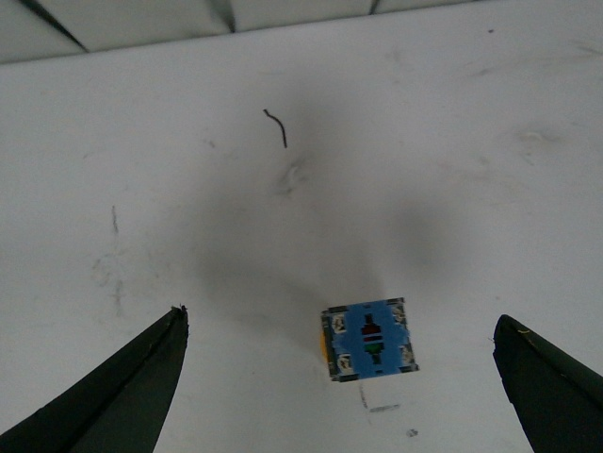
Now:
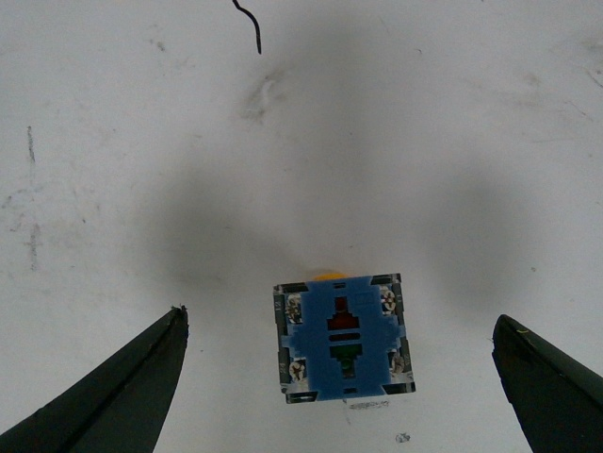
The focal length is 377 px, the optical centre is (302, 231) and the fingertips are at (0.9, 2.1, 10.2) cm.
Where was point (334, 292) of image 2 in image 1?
[364, 310]
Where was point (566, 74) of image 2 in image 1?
[506, 156]
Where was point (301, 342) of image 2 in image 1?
[346, 343]
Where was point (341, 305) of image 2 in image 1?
[369, 319]
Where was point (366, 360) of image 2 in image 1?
[386, 353]
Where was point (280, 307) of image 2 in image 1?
[327, 325]
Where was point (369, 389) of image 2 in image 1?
[390, 370]
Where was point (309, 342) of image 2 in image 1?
[351, 342]
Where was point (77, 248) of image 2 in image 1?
[152, 297]
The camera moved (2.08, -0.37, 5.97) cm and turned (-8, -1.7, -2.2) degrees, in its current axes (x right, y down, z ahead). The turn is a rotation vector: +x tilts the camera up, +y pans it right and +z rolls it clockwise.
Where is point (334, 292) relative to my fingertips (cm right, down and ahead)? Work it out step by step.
Same point in image 1: (364, 310)
Lens distortion: small
Without the rotation = (364, 310) rotated by (8, 1.7, 2.2) degrees = (372, 259)
Parallax in x = 372 - 334 = 38 px
Pixels from centre = 372 - 302 = 70 px
Depth = (focal length * move right - pixels from centre * move ahead) / parallax = (377 * 2.08 - 70 * 5.97) / 38 = (784.16 - 417.9) / 38 = 366.26 / 38 = 9.6 cm
Right of the camera = (x - centre x) * depth / focal length = (334 - 302) * 9.6 / 377 = 0.8 cm
Down from the camera = (y - centre y) * depth / focal length = (292 - 231) * 9.6 / 377 = 1.6 cm
Offset = (right, down, depth) - fingertips = (0.8, 1.6, 9.6) - (0.9, 2.1, 10.2) = (-0.1, -0.5, -0.6) cm
Between the fingers? yes
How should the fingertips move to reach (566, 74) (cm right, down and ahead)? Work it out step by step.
Same point in image 1: (506, 156)
Lens distortion: small
Without the rotation = (506, 156) rotated by (8, 1.7, 2.2) degrees = (533, 106)
Parallax in x = 533 - 566 = -33 px
Pixels from centre = 533 - 302 = 231 px
Depth = (focal length * move right - pixels from centre * move ahead) / parallax = (377 * 2.08 - 231 * 5.97) / (-33) = (784.16 - 1379.07) / (-33) = -594.91 / (-33) = 18.0 cm
Right of the camera ~ 12.8 cm
Down from the camera ~ -7.7 cm
Offset = (right, down, depth) - fingertips = (12.8, -7.7, 18.0) - (0.9, 2.1, 10.2) = (11.9, -9.8, 7.8) cm
Between the fingers? no
